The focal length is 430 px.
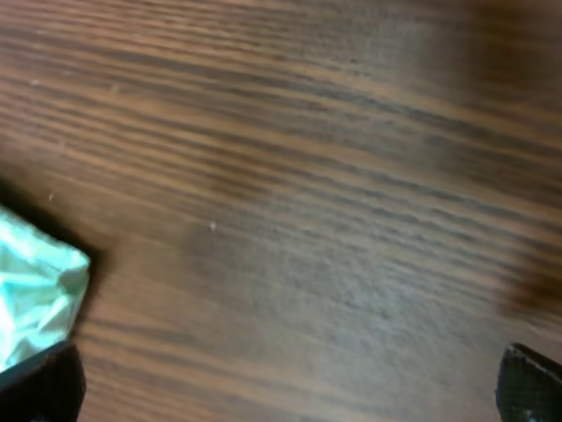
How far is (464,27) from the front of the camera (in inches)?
3.22

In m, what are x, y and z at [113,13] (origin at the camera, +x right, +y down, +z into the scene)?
(-0.041, -0.049, 0.106)

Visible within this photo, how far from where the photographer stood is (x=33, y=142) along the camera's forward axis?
0.134 meters

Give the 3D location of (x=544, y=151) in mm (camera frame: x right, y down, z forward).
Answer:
(54, -12, 86)

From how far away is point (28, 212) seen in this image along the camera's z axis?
150 mm

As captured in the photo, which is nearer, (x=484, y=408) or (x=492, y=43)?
(x=492, y=43)

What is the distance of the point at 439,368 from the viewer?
11.9 centimetres

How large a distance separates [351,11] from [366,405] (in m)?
0.113

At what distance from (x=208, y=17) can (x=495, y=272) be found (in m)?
0.090

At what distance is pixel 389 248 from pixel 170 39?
0.074m

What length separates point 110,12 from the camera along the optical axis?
10.6 cm

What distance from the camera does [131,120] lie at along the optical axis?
4.63 inches

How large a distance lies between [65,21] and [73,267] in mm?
74

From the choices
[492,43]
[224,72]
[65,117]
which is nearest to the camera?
[492,43]

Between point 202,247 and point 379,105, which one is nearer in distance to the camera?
point 379,105

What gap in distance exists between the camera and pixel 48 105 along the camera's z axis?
0.126 meters

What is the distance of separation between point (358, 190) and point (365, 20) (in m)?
0.038

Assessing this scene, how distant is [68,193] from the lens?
0.455 ft

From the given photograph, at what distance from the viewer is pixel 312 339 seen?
0.130 m

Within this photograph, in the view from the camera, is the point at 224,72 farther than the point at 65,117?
No

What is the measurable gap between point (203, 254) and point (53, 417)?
2.26 inches

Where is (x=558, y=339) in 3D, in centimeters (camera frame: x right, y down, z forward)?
(6.8, 3.1, 10.3)

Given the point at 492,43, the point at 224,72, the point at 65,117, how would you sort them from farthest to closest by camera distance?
1. the point at 65,117
2. the point at 224,72
3. the point at 492,43
